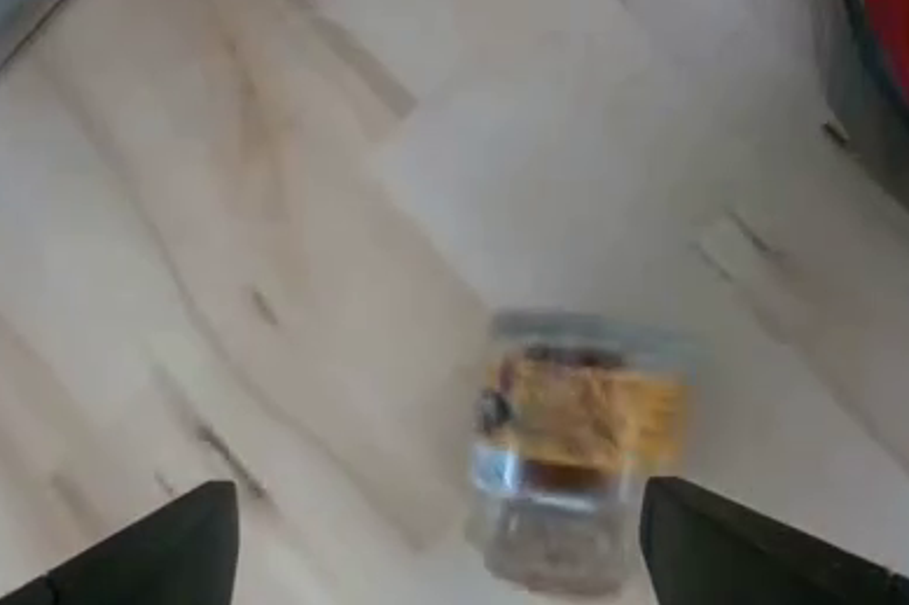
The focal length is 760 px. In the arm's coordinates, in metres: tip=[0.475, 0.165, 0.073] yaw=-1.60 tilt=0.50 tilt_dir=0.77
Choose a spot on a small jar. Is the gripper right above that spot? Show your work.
Small jar: at (561, 447)
Spot straight below the gripper: (548, 459)
Error right in the picture ≈ 0.009 m
Error up in the picture ≈ 0.005 m
Picture right, in the arm's axes = (cos(yaw), sin(yaw)) = (cos(-1.60), sin(-1.60)) = (-0.029, -1.000)
Picture up, in the arm's axes = (-sin(yaw), cos(yaw)) = (1.000, -0.029)
Move = error right × picture right + error up × picture up = 0.009 × (-0.029, -1.000) + 0.005 × (1.000, -0.029) = (0.005, -0.009) m
Target = tip + move = (0.475, 0.165) + (0.005, -0.009) = (0.480, 0.156) m
Length of the move = √(0.005² + (-0.009)²) = 0.010 m
Lined up (within 0.02 m)? 0.010 < 0.02, so yes
